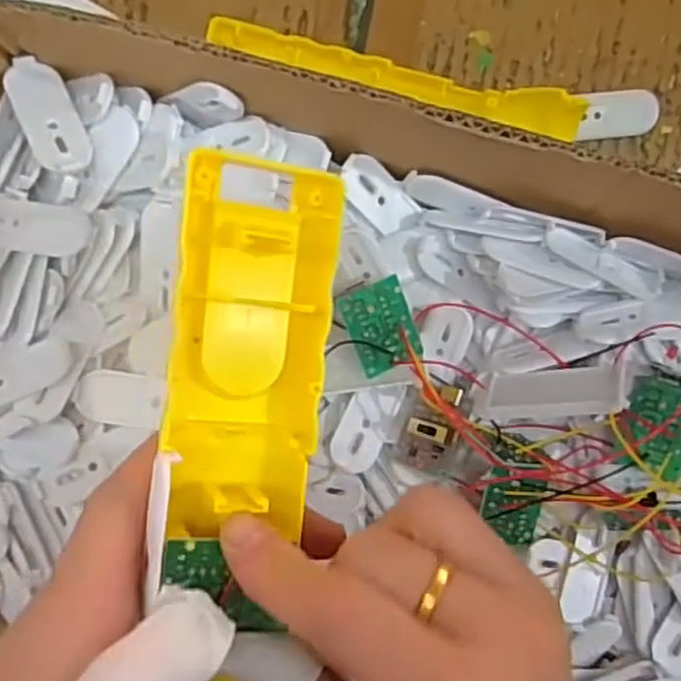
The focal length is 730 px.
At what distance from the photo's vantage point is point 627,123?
33.3 cm

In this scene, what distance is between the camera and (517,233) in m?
0.289

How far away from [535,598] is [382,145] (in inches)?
7.16

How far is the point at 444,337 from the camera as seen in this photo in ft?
0.979

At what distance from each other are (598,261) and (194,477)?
0.579ft

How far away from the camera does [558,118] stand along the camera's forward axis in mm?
322

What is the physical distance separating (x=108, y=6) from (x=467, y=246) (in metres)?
0.192

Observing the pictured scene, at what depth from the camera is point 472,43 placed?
0.338 meters

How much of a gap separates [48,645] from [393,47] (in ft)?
0.910

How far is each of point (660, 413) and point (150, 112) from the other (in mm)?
225

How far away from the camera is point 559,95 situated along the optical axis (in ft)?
1.033

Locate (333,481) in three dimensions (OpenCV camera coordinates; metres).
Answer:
(-0.001, 0.059, 0.297)

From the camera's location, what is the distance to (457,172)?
0.289m

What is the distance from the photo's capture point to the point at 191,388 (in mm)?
204

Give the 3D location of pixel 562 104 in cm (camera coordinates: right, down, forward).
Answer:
(9.9, -10.1, 31.6)

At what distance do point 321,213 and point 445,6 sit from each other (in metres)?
0.184

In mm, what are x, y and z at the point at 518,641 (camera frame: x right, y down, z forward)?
(44, 73, 168)

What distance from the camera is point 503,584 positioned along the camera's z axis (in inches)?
7.11
